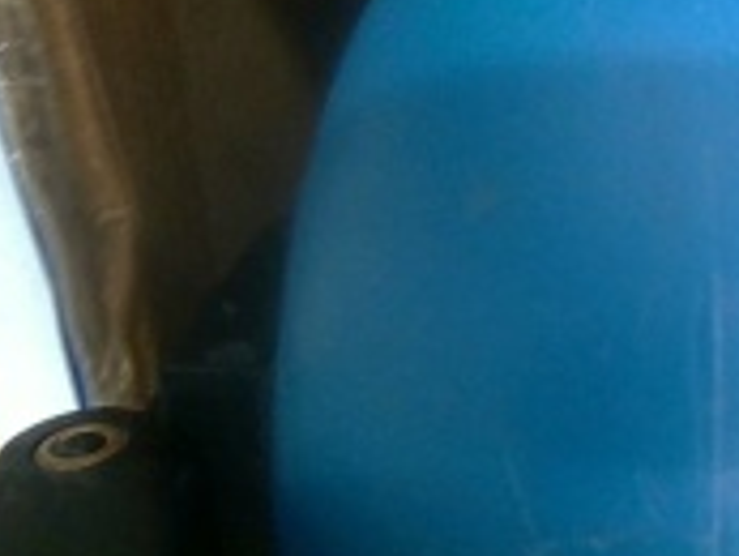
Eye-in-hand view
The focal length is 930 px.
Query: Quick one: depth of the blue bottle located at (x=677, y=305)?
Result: ~0.061 m
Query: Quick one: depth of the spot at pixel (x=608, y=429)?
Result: ~0.062 m
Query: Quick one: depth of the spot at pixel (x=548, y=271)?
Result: ~0.064 m
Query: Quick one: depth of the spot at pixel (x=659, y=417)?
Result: ~0.061 m
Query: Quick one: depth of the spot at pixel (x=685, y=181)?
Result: ~0.061 m
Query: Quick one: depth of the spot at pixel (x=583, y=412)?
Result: ~0.062 m
